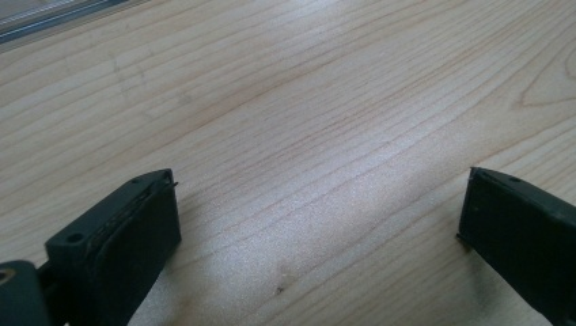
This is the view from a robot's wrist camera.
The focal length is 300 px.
1. what's the gap in depth from point (389, 170) to point (204, 61)
Tell me briefly.
Approximately 2.2 cm.
2. Point (190, 196) is how far from the camera? Tell me briefly.
Roughly 10.3 cm from the viewpoint.
3. At what distance from the camera does point (276, 247) appear? Tell me briefly.
Roughly 9.5 cm.
4. Compute the depth of point (21, 95) in camera coordinates. Answer in a sentence.
Point (21, 95) sits about 12.1 cm away.
5. Where along the depth axis is point (421, 29), counting from the camera? Tell me briefly.
Somewhere near 13.5 cm.
6. For the log: distance between point (421, 29) and point (21, 95)? Tell me briefly.
Around 17.6 cm.
7. Find the depth of point (444, 112). Tell me briefly.
Somewhere near 11.6 cm.
